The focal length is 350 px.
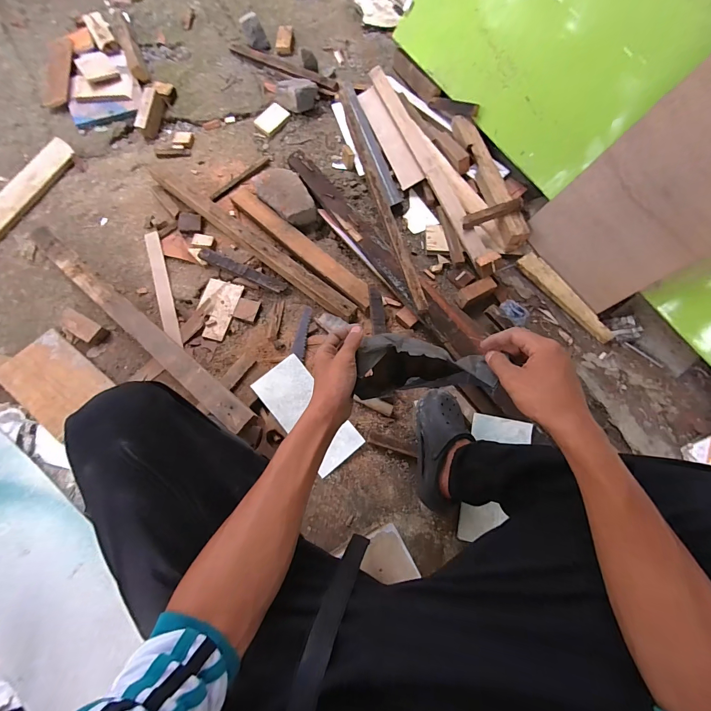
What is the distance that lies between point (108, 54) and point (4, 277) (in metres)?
0.991

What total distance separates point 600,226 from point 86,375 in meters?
1.383

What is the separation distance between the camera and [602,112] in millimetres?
926

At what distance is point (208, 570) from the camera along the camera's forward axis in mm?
313

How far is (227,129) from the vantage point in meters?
1.254

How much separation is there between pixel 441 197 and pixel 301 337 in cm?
60.0

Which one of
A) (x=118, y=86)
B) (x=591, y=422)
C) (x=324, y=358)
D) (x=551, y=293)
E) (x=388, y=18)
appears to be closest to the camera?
(x=591, y=422)

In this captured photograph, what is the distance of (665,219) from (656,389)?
0.431 meters

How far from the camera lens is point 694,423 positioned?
0.857 metres

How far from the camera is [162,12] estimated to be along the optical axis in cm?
151.4

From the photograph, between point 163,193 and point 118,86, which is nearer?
point 163,193

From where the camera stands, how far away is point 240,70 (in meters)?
1.380

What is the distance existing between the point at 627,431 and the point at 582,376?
0.167 meters

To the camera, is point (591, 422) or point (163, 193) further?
point (163, 193)

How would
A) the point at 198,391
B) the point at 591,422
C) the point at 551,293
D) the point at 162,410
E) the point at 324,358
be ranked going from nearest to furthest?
the point at 591,422
the point at 162,410
the point at 324,358
the point at 198,391
the point at 551,293

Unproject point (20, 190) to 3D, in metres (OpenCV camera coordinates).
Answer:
(-1.081, -0.532, 1.126)

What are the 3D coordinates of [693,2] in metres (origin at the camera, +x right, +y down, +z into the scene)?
(0.758, -0.791, 0.771)

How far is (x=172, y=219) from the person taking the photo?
1.076 m

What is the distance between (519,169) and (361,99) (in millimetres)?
610

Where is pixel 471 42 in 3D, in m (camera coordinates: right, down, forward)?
(0.369, -0.995, 1.099)

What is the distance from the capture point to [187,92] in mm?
1336

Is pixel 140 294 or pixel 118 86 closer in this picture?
pixel 140 294

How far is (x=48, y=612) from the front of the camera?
70.0cm
